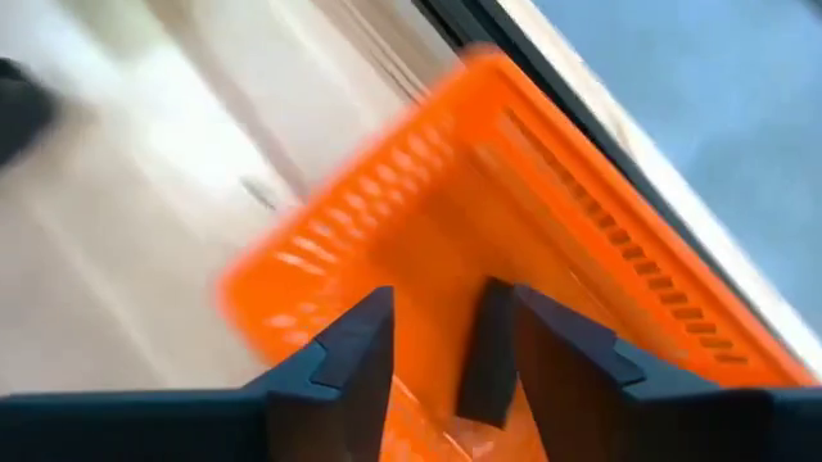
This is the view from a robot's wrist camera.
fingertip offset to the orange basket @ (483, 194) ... Right by 1.6 cm / up by 0.9 cm / forward by 7.4 cm
